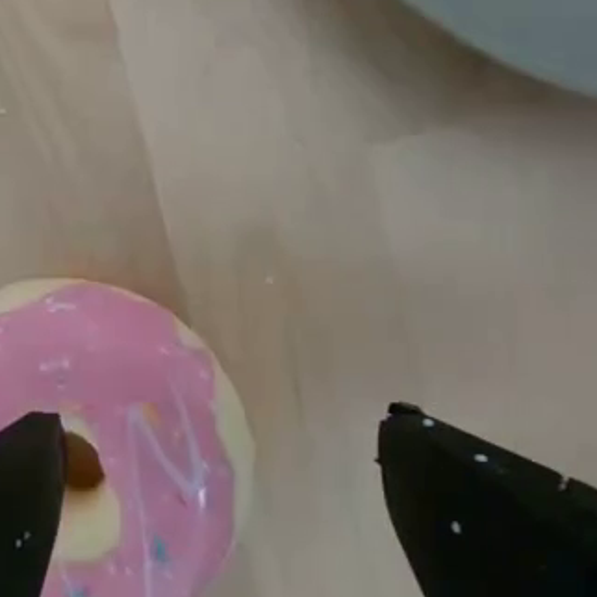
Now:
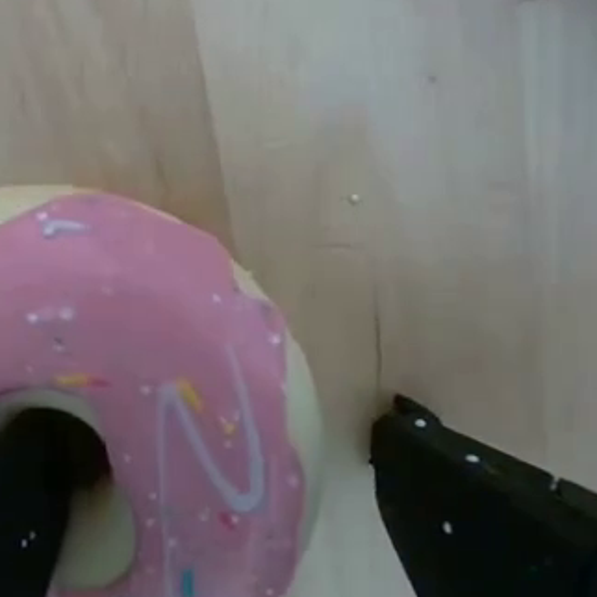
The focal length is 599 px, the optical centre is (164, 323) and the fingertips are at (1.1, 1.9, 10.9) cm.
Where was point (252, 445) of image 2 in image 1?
[192, 447]
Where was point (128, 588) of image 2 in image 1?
[118, 555]
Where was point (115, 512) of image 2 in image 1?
[106, 498]
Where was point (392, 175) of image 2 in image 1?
[293, 259]
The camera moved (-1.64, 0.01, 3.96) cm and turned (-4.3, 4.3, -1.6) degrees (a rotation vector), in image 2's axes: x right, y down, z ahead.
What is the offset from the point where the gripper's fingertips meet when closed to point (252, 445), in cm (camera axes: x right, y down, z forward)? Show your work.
Match in image 1: (192, 447)
Lens distortion: small
With the camera's turn undone = (192, 447) rotated by (4.3, -4.3, 1.6) degrees = (144, 401)
Disparity in x = 144 - 252 = -108 px
Pixels from centre = 144 - 164 = -20 px
Depth = (focal length * move right - pixels from centre * move ahead) / disparity = (599 * (-1.64) - (-20) * 3.96) / (-108) = (-982.36 - (-79.2)) / (-108) = -903.16 / (-108) = 8.4 cm
Right of the camera = (x - centre x) * depth / focal length = (252 - 164) * 8.4 / 599 = 1.2 cm
Down from the camera = (y - centre y) * depth / focal length = (445 - 323) * 8.4 / 599 = 1.7 cm
Offset = (right, down, depth) - fingertips = (1.2, 1.7, 8.4) - (1.1, 1.9, 10.9) = (0.1, -0.2, -2.5) cm
Between the fingers? maybe
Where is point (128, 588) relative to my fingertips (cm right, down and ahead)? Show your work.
Match in image 1: (118, 555)
Lens distortion: small
With the camera's turn undone = (118, 555) rotated by (4.3, -4.3, 1.6) degrees = (68, 505)
Disparity in y = 505 - 588 = -83 px
Pixels from centre = 505 - 323 = 182 px
Depth = (focal length * move down - pixels from centre * move ahead) / disparity = (599 * 0.01 - 182 * 3.96) / (-83) = (5.99 - 720.72) / (-83) = -714.73 / (-83) = 8.6 cm
Right of the camera = (x - centre x) * depth / focal length = (128 - 164) * 8.6 / 599 = -0.5 cm
Down from the camera = (y - centre y) * depth / focal length = (588 - 323) * 8.6 / 599 = 3.8 cm
Offset = (right, down, depth) - fingertips = (-0.5, 3.8, 8.6) - (1.1, 1.9, 10.9) = (-1.6, 1.9, -2.3) cm
Between the fingers? maybe
